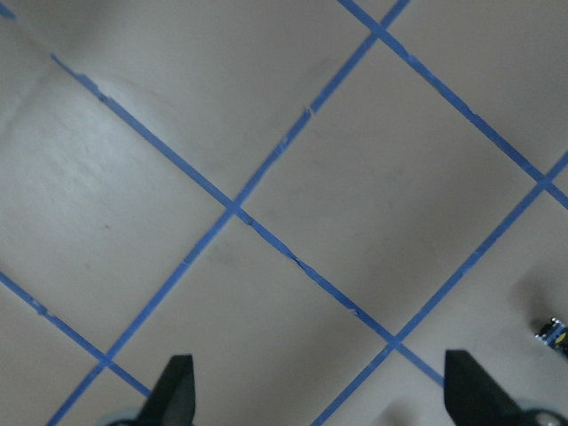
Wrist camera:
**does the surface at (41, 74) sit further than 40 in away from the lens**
no

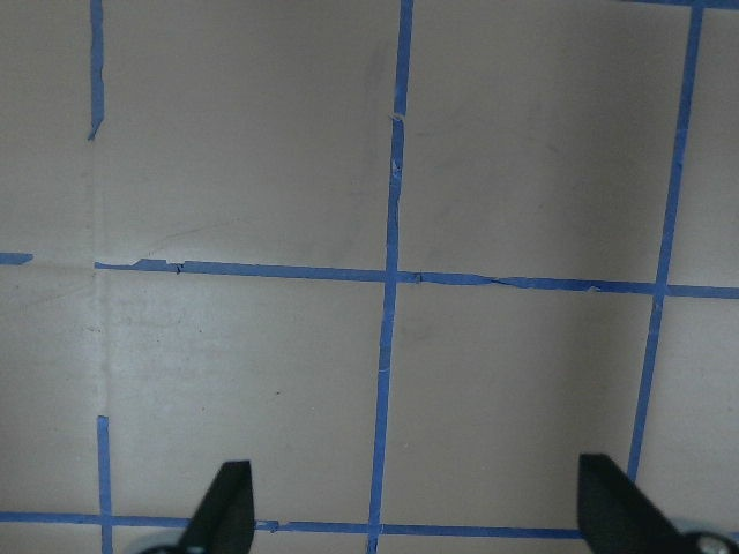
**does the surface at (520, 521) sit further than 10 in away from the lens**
yes

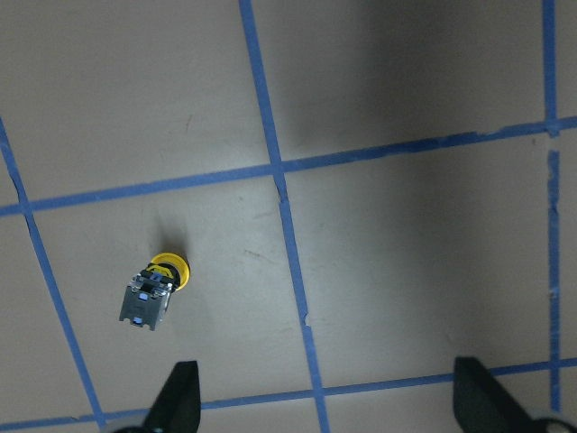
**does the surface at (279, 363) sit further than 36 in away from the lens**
no

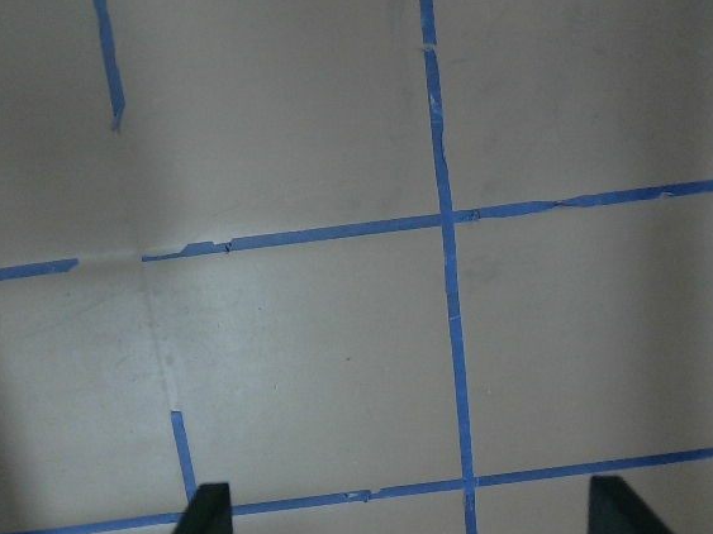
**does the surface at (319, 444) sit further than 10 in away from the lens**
yes

